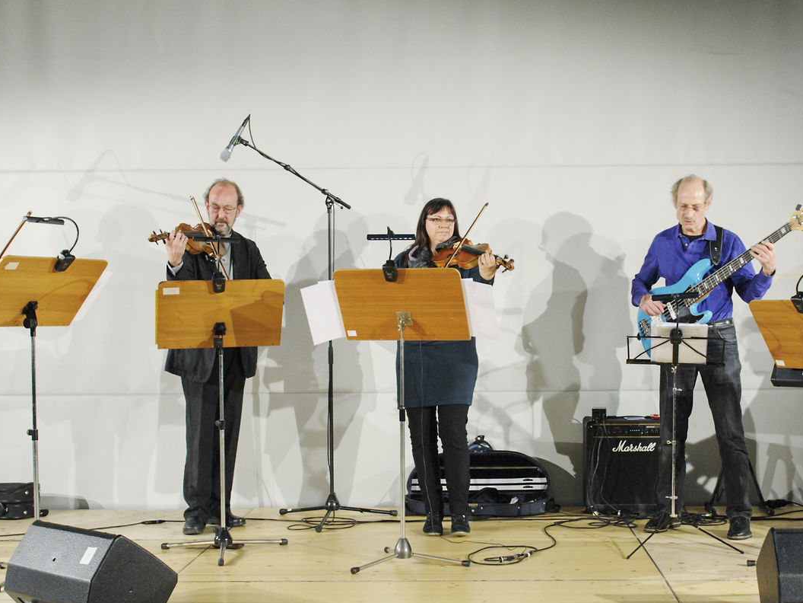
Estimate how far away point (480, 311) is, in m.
4.266
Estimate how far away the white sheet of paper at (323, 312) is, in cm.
424.6
